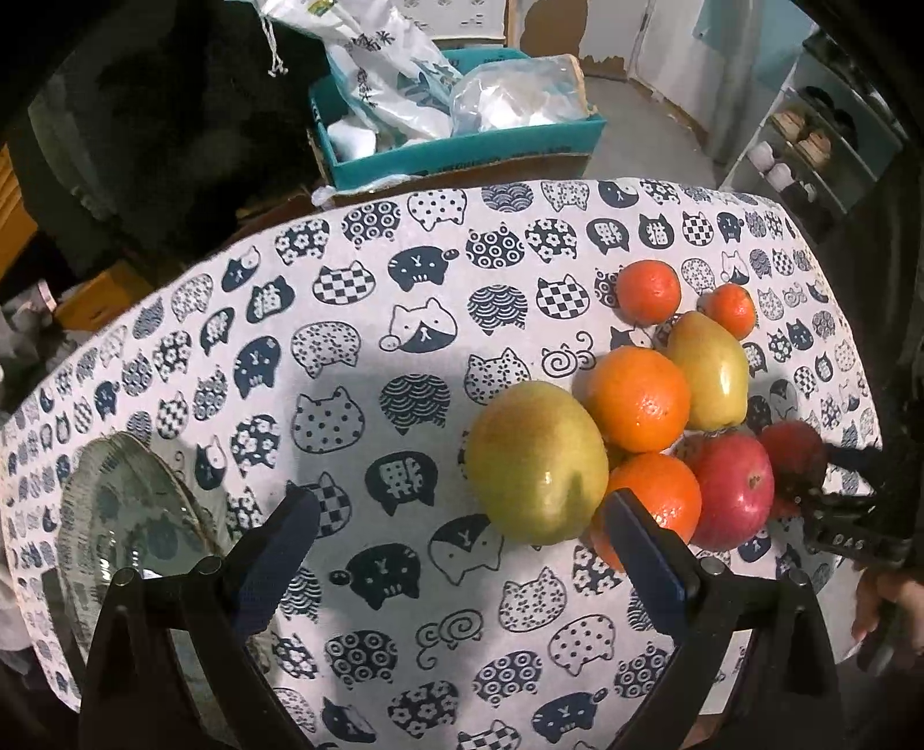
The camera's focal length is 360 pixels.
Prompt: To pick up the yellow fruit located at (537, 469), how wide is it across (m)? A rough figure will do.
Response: 0.06 metres

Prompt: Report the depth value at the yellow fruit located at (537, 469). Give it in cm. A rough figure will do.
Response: 14 centimetres

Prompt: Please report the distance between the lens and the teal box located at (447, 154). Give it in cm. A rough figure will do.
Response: 32 centimetres

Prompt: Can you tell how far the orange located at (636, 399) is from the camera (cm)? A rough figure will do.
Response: 17 centimetres

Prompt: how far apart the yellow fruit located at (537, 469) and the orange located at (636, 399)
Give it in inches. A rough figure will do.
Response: 3 inches

